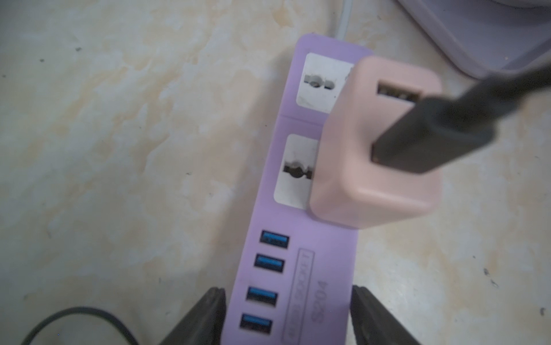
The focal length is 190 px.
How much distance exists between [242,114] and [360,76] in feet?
0.26

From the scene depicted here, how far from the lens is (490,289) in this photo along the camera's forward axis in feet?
0.36

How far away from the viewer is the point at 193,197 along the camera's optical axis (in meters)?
0.11

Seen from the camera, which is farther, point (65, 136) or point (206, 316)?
point (65, 136)

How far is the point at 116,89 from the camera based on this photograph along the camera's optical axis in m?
0.12

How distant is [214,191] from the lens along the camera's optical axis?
11.2cm

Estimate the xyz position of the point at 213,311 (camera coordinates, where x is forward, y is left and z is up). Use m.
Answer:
(0.078, 0.026, -0.052)

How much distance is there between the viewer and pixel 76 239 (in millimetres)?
101

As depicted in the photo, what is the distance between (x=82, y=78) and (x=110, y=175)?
0.225ft

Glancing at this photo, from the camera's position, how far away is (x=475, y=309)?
105 millimetres

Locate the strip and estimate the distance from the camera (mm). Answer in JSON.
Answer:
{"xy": [327, 262], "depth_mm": 80}

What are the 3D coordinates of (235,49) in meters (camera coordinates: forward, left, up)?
(0.138, 0.030, 0.085)

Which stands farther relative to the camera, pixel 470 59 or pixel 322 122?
pixel 470 59

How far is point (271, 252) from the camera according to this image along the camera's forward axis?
0.261 ft

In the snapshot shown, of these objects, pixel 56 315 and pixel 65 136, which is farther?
pixel 65 136

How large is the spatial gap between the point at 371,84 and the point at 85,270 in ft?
0.50

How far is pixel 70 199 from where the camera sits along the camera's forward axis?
0.11 m

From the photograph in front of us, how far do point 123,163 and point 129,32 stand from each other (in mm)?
93
